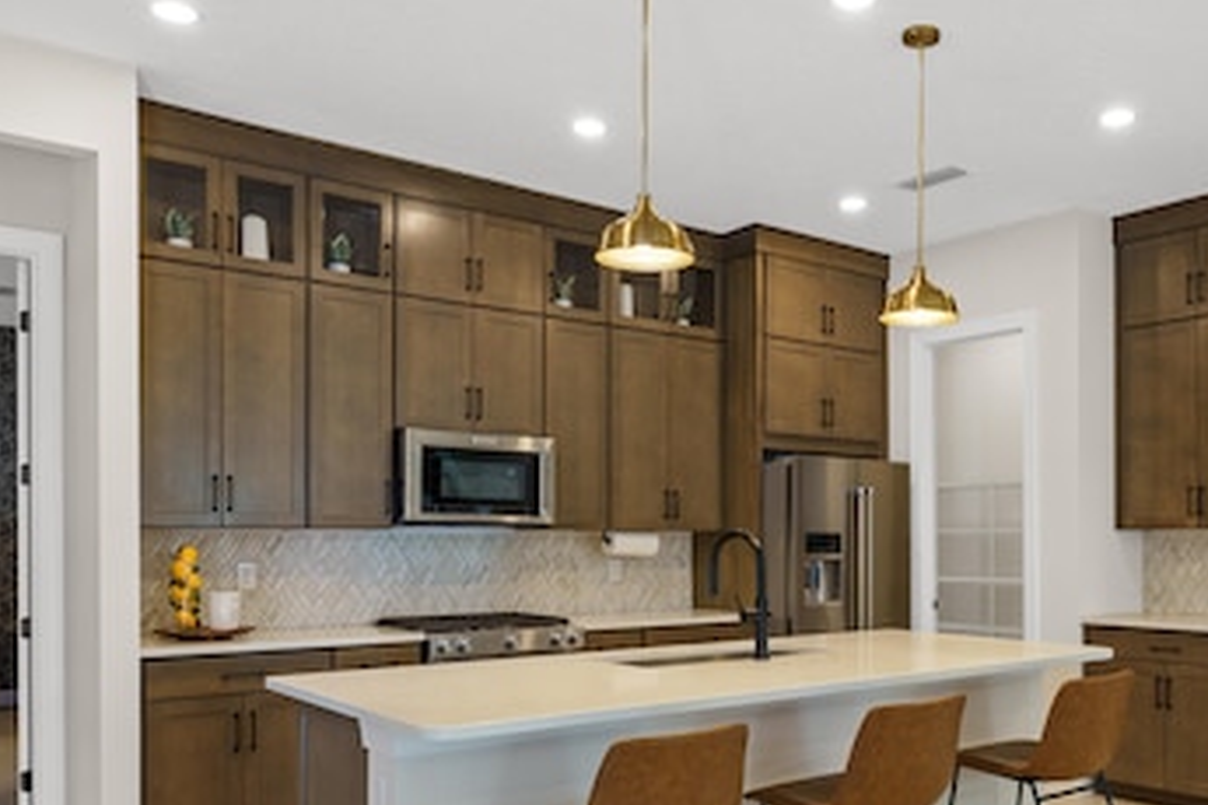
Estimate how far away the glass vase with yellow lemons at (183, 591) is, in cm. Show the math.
Endpoints: (185, 543), (185, 630)
Actual size: about 33.9 cm
Size in the image = 630 - 543 = 87 px
Focal length: about 1170 px
Distance from the camera = focal length * actual size / size in the image = 1170 * 33.9 / 87 = 455.9 cm
